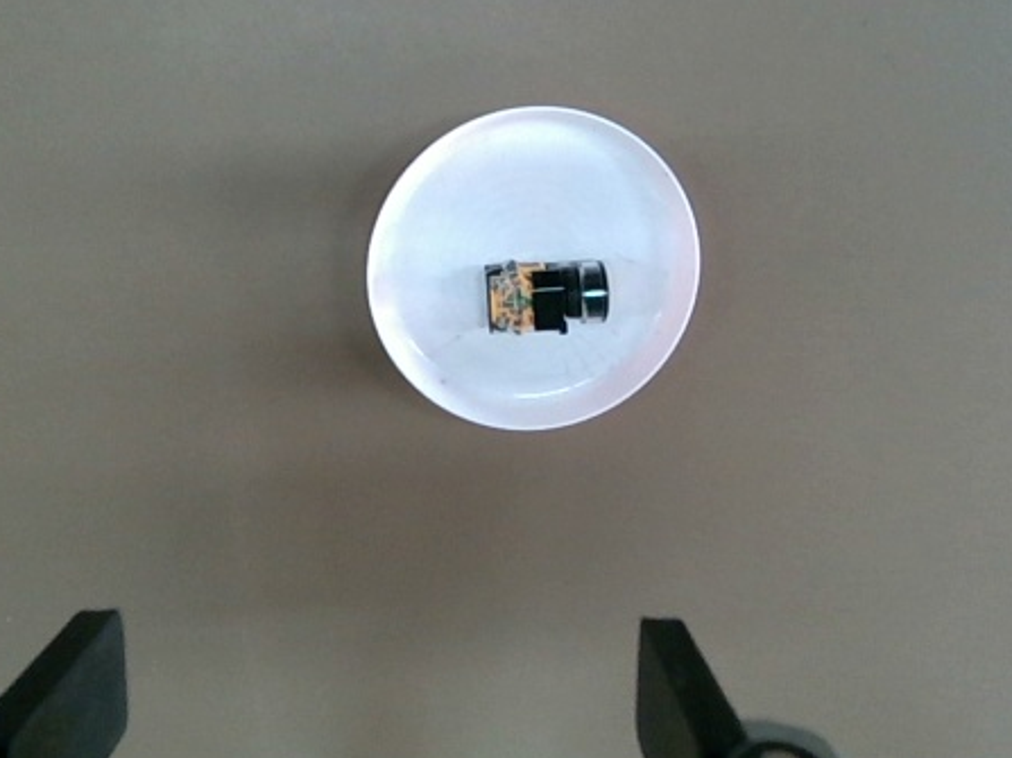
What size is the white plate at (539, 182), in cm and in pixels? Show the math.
Real size ≈ 18.3 cm
Edge pixels: (416, 386), (651, 151)
Size in pixels = √((651 − 416)² + (386 − 151)²) = 332 px
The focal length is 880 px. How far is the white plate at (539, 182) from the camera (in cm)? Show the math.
Distance from the camera = focal length × real size ÷ size in pixels = 880 × 18.3 ÷ 332 = 48.5 cm
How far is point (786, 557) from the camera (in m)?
0.565
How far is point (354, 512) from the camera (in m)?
0.536
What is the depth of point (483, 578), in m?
0.556
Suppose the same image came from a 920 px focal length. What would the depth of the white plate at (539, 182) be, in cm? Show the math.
Distance from the camera = focal length × real size ÷ size in pixels = 920 × 18.3 ÷ 332 = 50.7 cm
